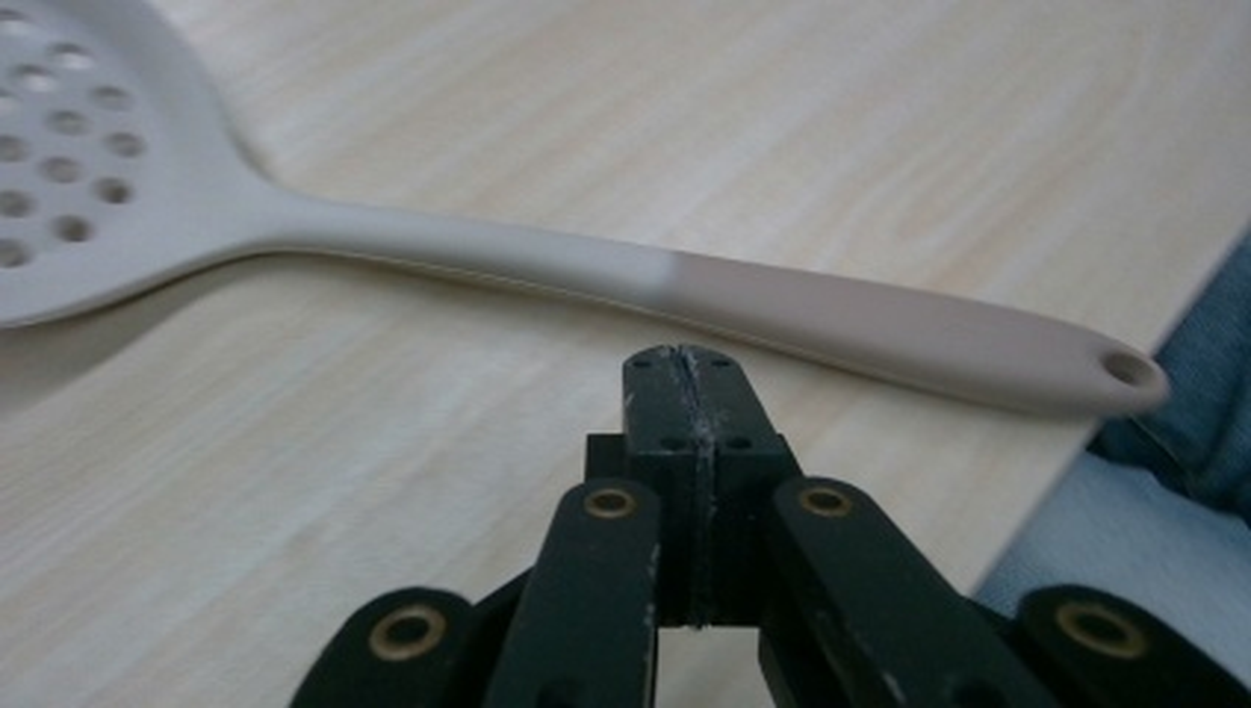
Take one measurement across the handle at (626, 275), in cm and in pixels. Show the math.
Real span ≈ 29.0 cm
Endpoints: (279, 200), (1167, 393)
Span in pixels = √((1167 - 279)² + (393 - 200)²) = 909 px
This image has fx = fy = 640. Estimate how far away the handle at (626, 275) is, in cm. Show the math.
Distance = focal length × real span / span in pixels = 640 × 29.0 / 909 = 20.4 cm
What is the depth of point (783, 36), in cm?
27.5
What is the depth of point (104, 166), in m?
0.208
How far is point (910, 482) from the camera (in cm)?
19.9
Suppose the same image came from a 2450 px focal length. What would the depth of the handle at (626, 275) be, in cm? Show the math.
Distance = focal length × real span / span in pixels = 2450 × 29.0 / 909 = 78.2 cm
